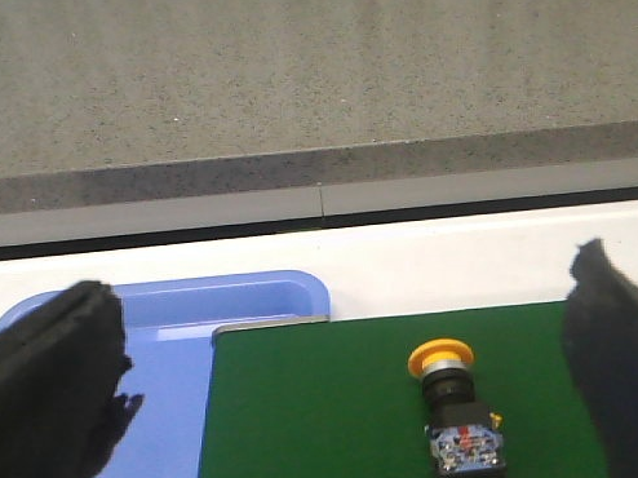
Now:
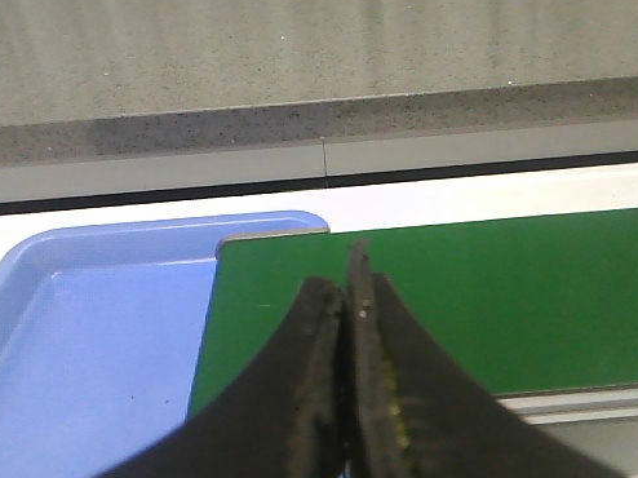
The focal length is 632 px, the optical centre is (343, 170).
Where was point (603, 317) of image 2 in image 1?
hidden
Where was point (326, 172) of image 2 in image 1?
[323, 212]
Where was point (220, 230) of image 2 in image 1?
[213, 295]
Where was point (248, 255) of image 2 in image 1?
[245, 350]
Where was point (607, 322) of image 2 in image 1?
hidden
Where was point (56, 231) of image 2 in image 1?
[45, 296]
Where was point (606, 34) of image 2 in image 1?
[616, 58]
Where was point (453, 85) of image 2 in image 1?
[456, 130]
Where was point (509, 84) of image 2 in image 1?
[514, 129]
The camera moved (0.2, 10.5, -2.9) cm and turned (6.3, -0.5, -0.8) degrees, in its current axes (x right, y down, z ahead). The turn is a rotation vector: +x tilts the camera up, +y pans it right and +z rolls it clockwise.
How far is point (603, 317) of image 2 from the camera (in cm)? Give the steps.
Same point in image 1: hidden, so can't triangulate
Depth by eye ≈ 35.7 cm
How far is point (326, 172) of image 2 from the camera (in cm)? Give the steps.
Same point in image 1: (323, 212)
Lens distortion: small
Corrected for the turn = (323, 212) rotated by (-6.3, 0.5, 0.8) degrees = (327, 282)
Shift in y = 282 − 172 = 110 px
Pixels from centre = 282 − 170 = 112 px
Depth = (focal length × move down − pixels from centre × move ahead) ÷ shift = (632 × 10.5 − 112 × (-2.9)) ÷ 110 = (6636 − (-324.8)) ÷ 110 = 6960.8 ÷ 110 = 63.3 cm
